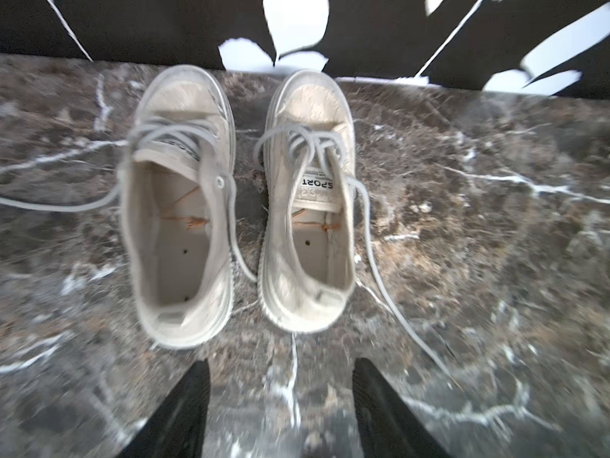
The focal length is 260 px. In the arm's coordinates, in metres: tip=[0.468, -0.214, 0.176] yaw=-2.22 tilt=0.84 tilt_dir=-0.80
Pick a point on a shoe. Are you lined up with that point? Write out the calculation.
Shoe: at (174, 197)
Where the gripper would land if lowered vertically: (249, 343)
Gap right in the image ≈ -0.076 m
Gap up in the image ≈ 0.120 m
Image right, in the arm's axes = (cos(yaw), sin(yaw)) = (cos(-2.22), sin(-2.22)) = (-0.605, -0.797)
Image up, in the arm's axes = (-sin(yaw), cos(yaw)) = (0.797, -0.605)
Move = gap right × image right + gap up × image up = -0.076 × (-0.605, -0.797) + 0.120 × (0.797, -0.605) = (0.142, -0.012) m
Goal = tip + move = (0.468, -0.214) + (0.142, -0.012) = (0.610, -0.226) m
Distance to move = √(0.142² + (-0.012)²) = 0.143 m
Lined up (within 0.02 m)? 0.143 ≥ 0.02, so no
